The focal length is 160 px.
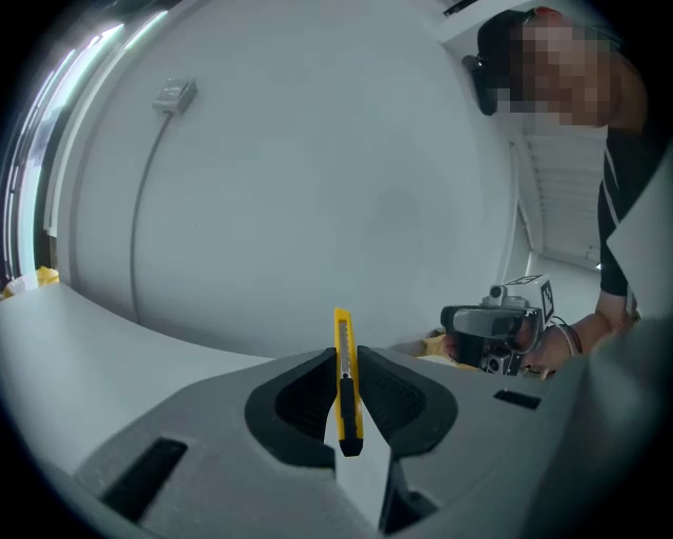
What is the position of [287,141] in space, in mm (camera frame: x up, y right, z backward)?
(298, -120, -301)

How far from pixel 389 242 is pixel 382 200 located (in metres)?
0.127

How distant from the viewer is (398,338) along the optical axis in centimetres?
59.9

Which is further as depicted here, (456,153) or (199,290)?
(456,153)

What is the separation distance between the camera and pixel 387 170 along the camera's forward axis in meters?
0.407

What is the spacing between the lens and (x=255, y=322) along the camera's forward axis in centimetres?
36.9

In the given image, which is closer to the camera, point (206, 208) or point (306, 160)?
point (206, 208)

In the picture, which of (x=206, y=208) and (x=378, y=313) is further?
(x=378, y=313)

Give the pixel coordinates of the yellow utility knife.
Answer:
(344, 342)

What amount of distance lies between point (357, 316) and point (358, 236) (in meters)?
0.248

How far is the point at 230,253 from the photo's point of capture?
1.030ft

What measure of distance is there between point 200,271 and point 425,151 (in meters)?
0.762

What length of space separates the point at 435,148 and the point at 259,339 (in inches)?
34.24

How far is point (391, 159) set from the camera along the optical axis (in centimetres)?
40.4

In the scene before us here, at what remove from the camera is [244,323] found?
1.174 feet

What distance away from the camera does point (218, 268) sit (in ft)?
1.014

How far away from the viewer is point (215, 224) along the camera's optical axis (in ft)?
0.943

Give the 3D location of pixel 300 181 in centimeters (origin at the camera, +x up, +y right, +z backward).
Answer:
(20.4, -9.0, -33.5)
